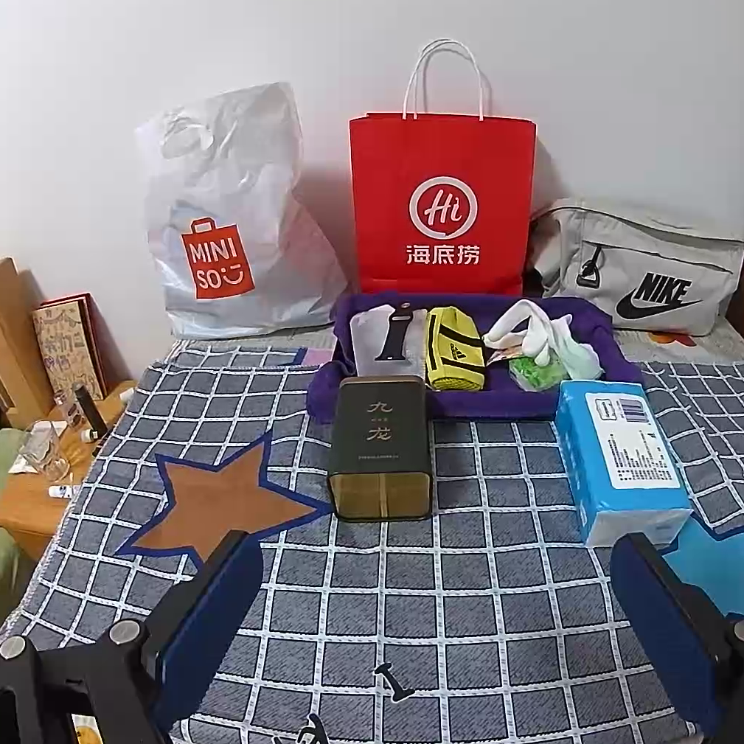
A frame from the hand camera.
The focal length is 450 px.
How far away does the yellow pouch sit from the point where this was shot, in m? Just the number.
0.490
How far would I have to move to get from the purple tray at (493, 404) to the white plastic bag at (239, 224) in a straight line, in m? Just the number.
0.342
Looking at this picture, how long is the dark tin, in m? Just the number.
0.129
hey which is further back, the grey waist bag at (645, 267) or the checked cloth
grey waist bag
